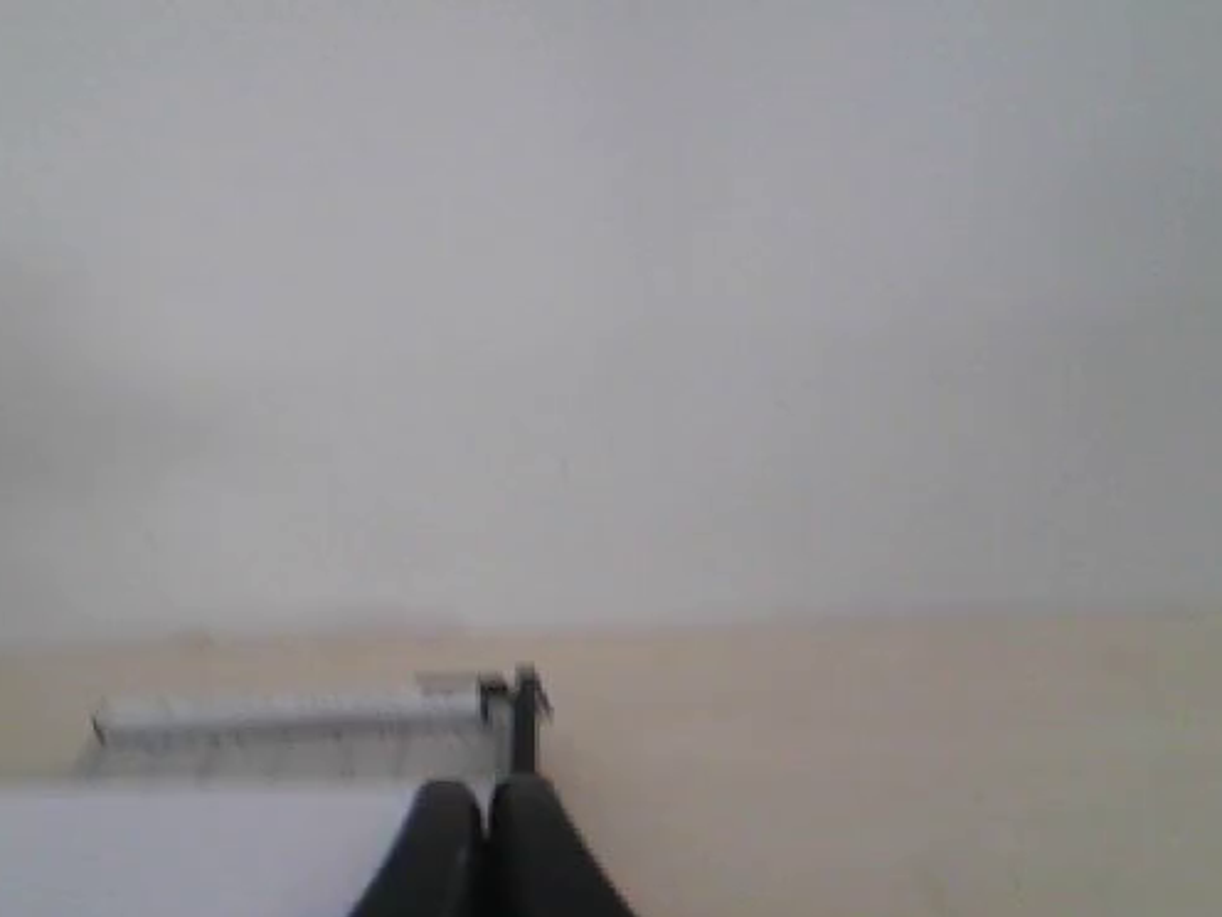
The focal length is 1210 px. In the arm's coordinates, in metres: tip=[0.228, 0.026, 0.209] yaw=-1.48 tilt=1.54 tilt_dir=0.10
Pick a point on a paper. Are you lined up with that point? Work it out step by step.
Paper: at (80, 873)
Where the gripper would land, going straight down: below the picture
Offset right in the picture ~ -0.159 m
Offset up in the picture ~ 0.251 m
Picture right, in the arm's axes = (cos(yaw), sin(yaw)) = (cos(-1.48), sin(-1.48)) = (0.091, -0.996)
Picture up, in the arm's axes = (-sin(yaw), cos(yaw)) = (0.996, 0.091)
Move = offset right * picture right + offset up * picture up = -0.159 * (0.091, -0.996) + 0.251 * (0.996, 0.091) = (0.236, 0.181) m
Goal = tip + move = (0.228, 0.026) + (0.236, 0.181) = (0.464, 0.207) m
Distance to move = sqrt(0.236**2 + 0.181**2) = 0.297 m
Lined up (within 0.02 m)? 0.297 >= 0.02, so no
